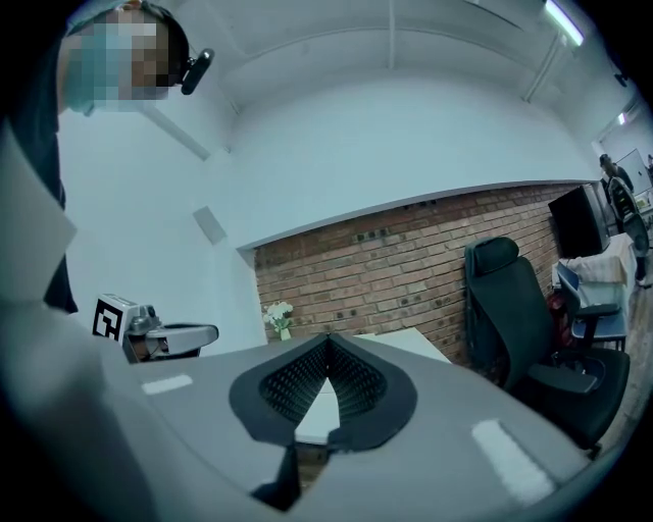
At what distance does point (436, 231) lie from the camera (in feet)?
2.604

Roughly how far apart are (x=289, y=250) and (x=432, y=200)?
959 mm

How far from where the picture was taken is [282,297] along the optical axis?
92.4cm

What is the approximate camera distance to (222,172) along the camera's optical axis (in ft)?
2.897

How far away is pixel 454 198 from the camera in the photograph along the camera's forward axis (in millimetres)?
791

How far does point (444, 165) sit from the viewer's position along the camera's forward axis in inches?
27.38

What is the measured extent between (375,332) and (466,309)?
1.731 ft

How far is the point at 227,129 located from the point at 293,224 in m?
1.309

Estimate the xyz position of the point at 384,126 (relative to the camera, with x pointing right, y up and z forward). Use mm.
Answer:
(358, 877, 804)

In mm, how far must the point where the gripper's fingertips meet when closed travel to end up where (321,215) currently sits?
739

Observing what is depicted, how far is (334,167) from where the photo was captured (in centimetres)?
81.9

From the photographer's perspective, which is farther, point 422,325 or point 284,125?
point 284,125

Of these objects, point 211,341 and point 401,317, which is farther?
point 401,317

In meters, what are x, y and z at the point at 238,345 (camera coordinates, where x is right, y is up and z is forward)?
(-0.500, -0.472, 0.700)

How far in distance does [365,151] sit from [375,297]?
85.7 centimetres

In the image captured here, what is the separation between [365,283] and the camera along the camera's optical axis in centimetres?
83.7

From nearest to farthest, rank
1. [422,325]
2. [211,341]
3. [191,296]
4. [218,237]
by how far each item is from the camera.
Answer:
[211,341], [191,296], [422,325], [218,237]

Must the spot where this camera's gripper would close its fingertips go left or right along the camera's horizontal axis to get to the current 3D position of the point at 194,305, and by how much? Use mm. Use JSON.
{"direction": "left", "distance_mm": 671}

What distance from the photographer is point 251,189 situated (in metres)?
0.916

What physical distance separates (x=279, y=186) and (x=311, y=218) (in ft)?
1.082

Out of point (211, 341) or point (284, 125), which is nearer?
point (211, 341)

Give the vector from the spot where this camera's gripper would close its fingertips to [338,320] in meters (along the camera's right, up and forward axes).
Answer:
(0.053, -0.299, 0.728)

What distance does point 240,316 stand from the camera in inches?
30.61

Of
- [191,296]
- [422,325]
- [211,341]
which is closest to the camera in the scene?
[211,341]

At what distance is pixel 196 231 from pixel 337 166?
0.921 m

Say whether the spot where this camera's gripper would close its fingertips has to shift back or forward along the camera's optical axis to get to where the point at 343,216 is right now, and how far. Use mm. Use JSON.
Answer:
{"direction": "forward", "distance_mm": 698}

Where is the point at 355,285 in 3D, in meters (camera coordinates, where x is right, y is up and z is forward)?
(0.143, -0.153, 0.846)
